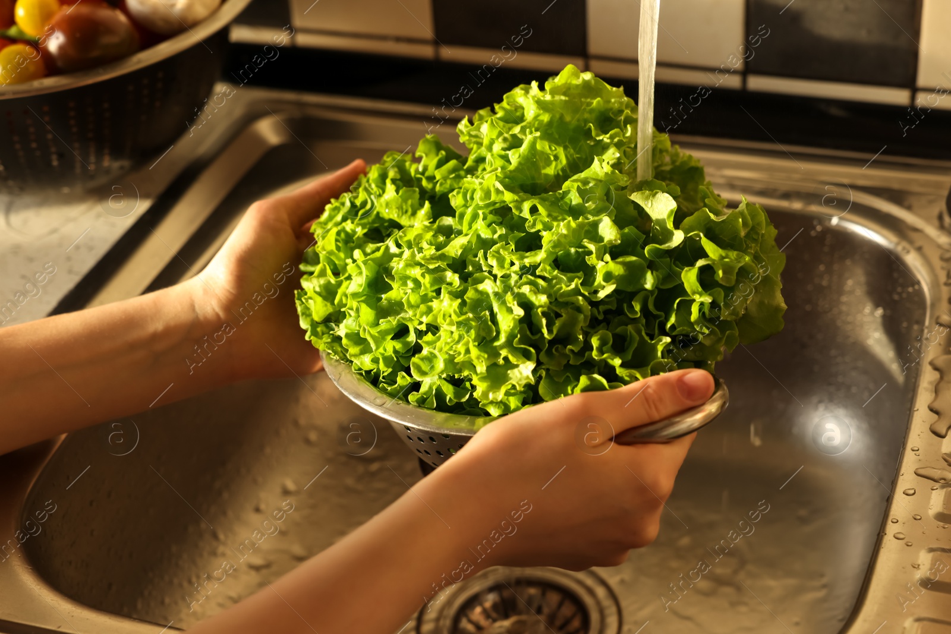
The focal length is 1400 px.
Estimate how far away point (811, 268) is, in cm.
97.7
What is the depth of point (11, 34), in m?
0.977
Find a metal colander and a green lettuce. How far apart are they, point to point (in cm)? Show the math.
Metal colander: pixel (460, 428), depth: about 74.1 cm
Green lettuce: pixel (535, 259), depth: about 72.1 cm
Difference in the image plane: about 9.6 cm
Depth difference = 74.1 - 72.1 = 2.0 cm
Total distance = sqrt(difference in the image plane^2 + depth difference^2) = sqrt(9.6^2 + 2.0^2) = 9.8 cm
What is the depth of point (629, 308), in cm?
73.2
